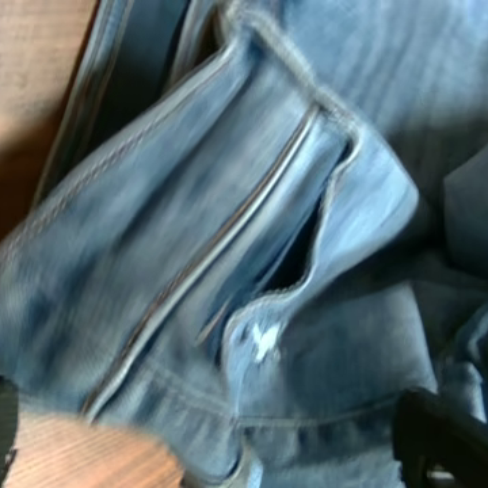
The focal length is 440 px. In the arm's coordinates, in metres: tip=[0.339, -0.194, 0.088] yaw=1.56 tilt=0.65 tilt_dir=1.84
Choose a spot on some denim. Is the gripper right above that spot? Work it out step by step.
Denim: pixel (340, 235)
Spot straight below the gripper: (128, 333)
Gap right in the picture: about 0.085 m
Gap up in the picture: about 0.017 m
Picture right, in the arm's axes = (cos(yaw), sin(yaw)) = (cos(1.56), sin(1.56)) = (0.011, 1.000)
Picture up, in the arm's axes = (-sin(yaw), cos(yaw)) = (-1.000, 0.011)
Move = gap right * picture right + gap up * picture up = 0.085 * (0.011, 1.000) + 0.017 * (-1.000, 0.011) = (-0.016, 0.085) m
Goal = tip + move = (0.339, -0.194) + (-0.016, 0.085) = (0.323, -0.109) m
Distance to move = sqrt((-0.016)^2 + 0.085^2) = 0.086 m
Lined up (within 0.02 m)? 0.086 >= 0.02, so no
